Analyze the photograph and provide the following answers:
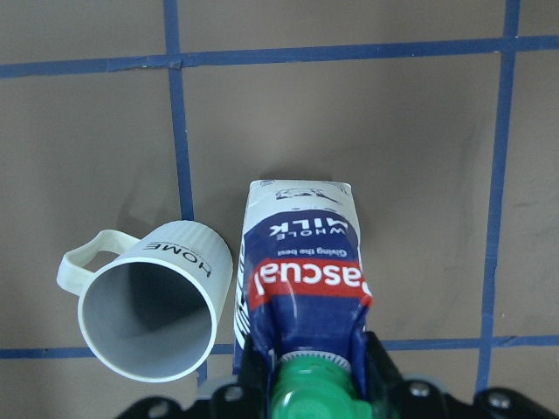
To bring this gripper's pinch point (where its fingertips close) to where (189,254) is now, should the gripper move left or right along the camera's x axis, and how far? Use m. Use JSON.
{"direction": "left", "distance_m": 0.070}

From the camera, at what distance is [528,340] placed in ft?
1.119

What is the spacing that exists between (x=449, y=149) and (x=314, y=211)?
0.548 feet

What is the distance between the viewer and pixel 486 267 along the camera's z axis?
0.327 metres

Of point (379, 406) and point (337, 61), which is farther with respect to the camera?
point (337, 61)

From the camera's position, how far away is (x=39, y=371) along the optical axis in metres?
0.365

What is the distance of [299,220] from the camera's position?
0.181 meters

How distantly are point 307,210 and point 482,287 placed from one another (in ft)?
0.708

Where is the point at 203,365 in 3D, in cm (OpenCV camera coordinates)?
(-6.8, 13.8, 35.9)

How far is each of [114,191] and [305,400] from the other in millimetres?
252

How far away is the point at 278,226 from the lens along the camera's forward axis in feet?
0.587

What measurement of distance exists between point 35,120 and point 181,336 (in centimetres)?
19.9

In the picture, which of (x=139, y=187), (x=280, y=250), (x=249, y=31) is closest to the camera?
(x=280, y=250)

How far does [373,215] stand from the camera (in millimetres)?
320

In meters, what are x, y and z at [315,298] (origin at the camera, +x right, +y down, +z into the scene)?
(0.012, 0.031, 0.143)

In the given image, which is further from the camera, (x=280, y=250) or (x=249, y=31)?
(x=249, y=31)

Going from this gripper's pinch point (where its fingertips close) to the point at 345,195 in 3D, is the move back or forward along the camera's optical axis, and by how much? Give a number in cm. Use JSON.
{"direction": "forward", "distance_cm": 11.2}

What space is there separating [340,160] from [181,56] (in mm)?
140

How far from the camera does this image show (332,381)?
13.1 cm

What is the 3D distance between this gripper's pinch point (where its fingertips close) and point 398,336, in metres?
0.210

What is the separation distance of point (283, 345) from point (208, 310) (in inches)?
7.57

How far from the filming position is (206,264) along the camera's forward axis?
26.2 centimetres

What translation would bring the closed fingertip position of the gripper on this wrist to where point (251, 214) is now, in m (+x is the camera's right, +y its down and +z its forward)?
(-0.028, -0.055, 0.061)

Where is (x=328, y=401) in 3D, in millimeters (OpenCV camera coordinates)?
(15, 60, 127)

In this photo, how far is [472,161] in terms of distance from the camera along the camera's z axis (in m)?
0.307

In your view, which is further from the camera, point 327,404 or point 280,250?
point 280,250

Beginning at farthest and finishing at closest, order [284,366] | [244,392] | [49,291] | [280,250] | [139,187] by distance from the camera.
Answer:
[49,291] → [139,187] → [280,250] → [284,366] → [244,392]
